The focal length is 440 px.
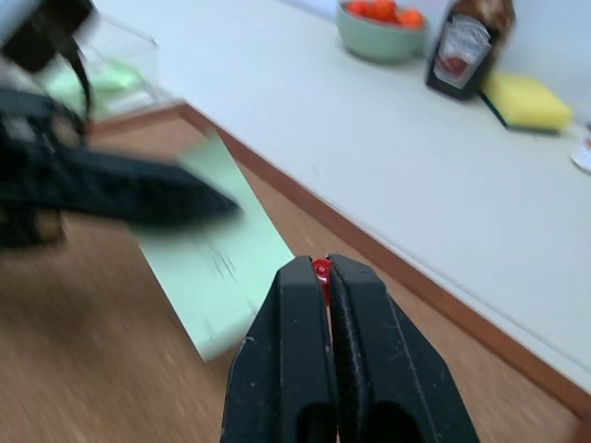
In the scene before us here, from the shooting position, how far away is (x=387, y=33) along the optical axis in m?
0.577

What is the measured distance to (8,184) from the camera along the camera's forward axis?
14.3 cm

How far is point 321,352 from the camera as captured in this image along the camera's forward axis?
0.065 metres

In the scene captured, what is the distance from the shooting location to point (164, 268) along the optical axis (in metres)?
0.170

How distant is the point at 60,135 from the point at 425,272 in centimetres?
23.3

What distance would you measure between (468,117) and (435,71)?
0.081m

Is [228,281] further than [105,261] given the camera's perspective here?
No

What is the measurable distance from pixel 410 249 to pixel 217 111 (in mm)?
231

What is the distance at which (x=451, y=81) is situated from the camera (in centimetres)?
55.2

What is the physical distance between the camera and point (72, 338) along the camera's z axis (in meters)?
0.204

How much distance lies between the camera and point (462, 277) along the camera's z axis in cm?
30.1

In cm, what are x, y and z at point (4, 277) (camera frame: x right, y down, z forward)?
(-15.5, 3.0, 22.3)

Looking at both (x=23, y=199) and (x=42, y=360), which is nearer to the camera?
(x=23, y=199)

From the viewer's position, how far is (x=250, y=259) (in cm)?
17.5

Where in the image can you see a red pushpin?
[319, 266]

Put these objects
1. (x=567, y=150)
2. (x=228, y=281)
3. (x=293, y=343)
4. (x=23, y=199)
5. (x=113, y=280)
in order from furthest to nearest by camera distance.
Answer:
(x=567, y=150) > (x=113, y=280) > (x=228, y=281) > (x=23, y=199) > (x=293, y=343)

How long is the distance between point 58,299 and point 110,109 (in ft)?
0.754

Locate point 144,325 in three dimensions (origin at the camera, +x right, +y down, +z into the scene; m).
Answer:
(-0.076, 0.053, 0.216)
